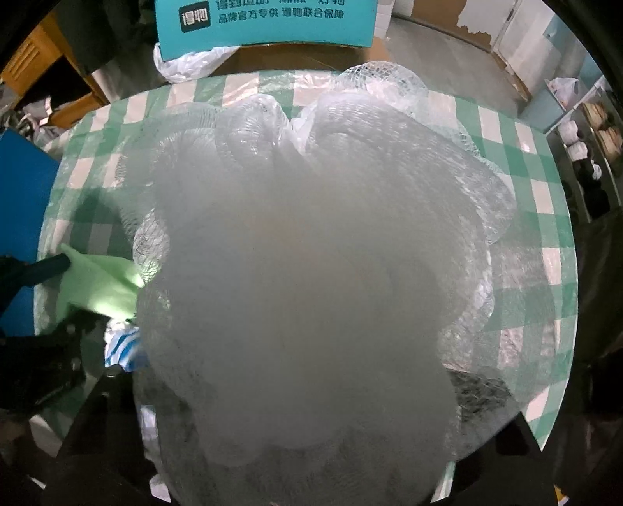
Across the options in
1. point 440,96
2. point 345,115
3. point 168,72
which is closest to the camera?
point 345,115

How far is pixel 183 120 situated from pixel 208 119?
0.091ft

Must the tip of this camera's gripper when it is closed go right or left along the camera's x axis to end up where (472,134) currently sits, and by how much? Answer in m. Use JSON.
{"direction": "right", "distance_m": 0.158}

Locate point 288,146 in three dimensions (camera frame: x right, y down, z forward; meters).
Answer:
(-0.008, -0.061, 0.130)

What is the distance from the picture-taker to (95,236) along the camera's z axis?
0.509 ft

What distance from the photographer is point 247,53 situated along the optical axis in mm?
284

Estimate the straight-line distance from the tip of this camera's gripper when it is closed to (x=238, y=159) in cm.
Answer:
9.8

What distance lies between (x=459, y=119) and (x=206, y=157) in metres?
0.21

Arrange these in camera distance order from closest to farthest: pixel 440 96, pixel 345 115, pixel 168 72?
pixel 345 115 → pixel 440 96 → pixel 168 72

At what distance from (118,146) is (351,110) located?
0.696 feet

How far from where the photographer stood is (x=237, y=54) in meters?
0.28

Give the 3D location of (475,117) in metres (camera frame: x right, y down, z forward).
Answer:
(0.167, -0.129, 0.158)

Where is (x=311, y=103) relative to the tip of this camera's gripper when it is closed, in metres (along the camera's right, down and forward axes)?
(0.007, -0.154, 0.035)

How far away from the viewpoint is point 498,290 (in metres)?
0.14

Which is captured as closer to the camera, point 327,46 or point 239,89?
point 239,89

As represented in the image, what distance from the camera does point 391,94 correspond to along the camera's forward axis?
16.0 cm

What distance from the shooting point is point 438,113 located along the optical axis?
0.529ft

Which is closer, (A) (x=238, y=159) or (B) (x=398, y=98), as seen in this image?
(A) (x=238, y=159)

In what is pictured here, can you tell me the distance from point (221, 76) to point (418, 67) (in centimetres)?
92.3

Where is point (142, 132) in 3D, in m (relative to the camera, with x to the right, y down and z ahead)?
(-0.148, -0.111, 0.167)

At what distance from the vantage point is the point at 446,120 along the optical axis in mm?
161

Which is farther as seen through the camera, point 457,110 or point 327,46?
point 327,46

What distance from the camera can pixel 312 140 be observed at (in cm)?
13.2

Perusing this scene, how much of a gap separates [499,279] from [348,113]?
0.17 m

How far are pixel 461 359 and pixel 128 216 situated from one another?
0.28 m

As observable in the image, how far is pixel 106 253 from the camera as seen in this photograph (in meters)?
0.15
